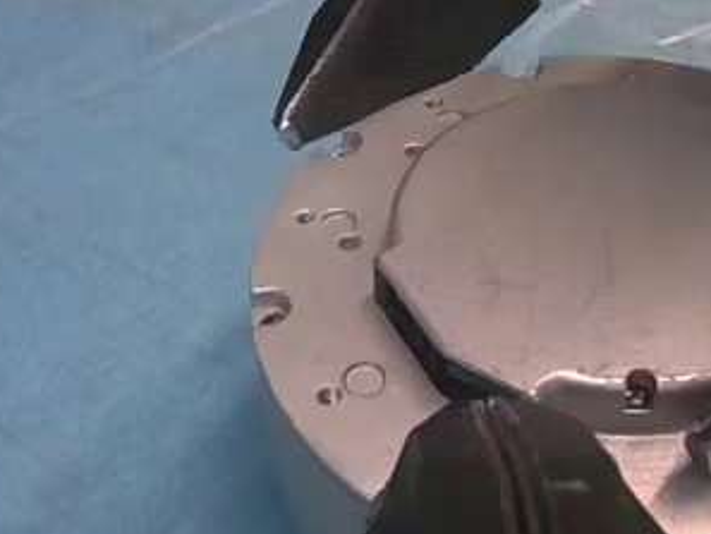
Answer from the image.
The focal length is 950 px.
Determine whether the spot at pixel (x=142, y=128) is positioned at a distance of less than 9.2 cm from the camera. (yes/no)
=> no
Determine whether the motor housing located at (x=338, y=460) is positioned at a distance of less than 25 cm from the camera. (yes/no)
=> yes
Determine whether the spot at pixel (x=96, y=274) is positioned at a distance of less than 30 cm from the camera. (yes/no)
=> yes
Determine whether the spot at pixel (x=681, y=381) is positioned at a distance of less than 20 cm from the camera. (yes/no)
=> yes
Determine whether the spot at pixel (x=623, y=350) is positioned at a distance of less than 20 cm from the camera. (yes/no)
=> yes
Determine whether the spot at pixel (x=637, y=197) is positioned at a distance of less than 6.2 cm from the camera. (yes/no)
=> no
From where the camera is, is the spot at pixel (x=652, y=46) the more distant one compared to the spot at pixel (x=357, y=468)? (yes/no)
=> yes
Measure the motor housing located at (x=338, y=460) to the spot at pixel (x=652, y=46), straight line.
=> 17.4 cm
